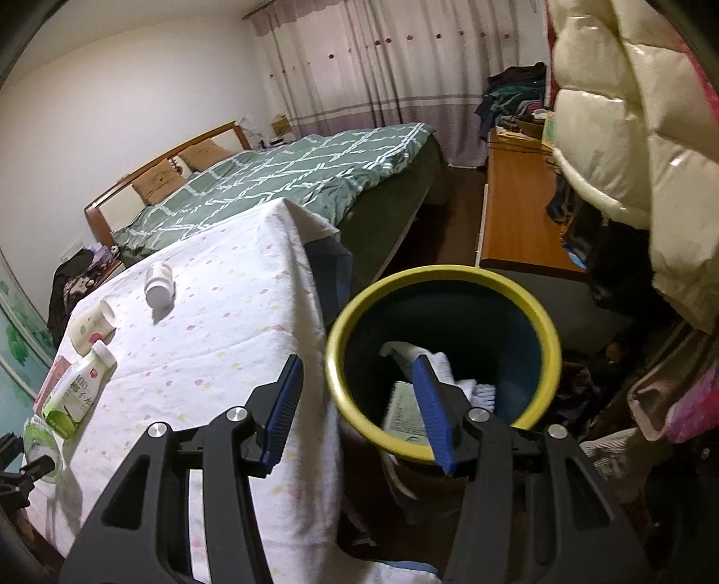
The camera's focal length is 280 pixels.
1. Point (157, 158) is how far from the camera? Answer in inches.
Around 72.2 in.
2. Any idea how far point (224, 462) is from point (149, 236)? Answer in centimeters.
Around 183.3 cm.
